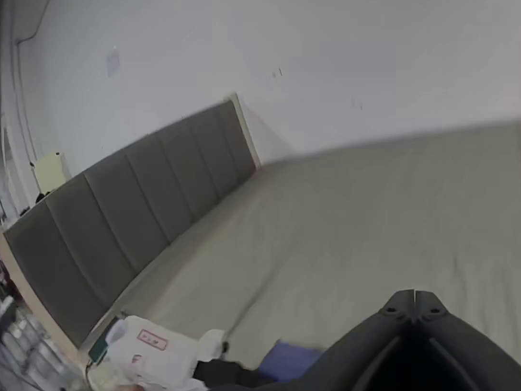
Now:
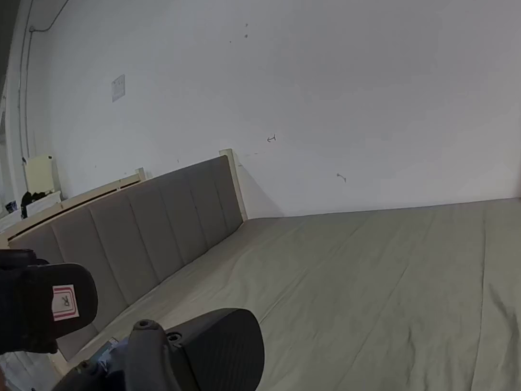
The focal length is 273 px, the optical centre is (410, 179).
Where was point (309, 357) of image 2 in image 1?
[334, 302]
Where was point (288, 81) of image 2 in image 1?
[289, 11]
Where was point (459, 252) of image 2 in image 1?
[498, 169]
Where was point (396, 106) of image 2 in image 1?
[411, 22]
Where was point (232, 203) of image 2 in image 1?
[242, 150]
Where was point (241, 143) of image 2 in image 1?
[246, 87]
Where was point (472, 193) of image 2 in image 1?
[501, 112]
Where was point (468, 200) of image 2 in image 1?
[497, 120]
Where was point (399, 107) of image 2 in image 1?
[414, 22]
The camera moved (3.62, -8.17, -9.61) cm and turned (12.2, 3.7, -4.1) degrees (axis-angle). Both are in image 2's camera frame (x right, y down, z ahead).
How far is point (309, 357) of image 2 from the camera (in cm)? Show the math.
Match in image 1: (334, 302)
Lens distortion: too large to triangulate
Depth by eye ~ 43.6 cm
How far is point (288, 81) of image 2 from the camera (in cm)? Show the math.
Match in image 1: (289, 11)
Lens distortion: too large to triangulate
Depth by eye ~ 114.2 cm
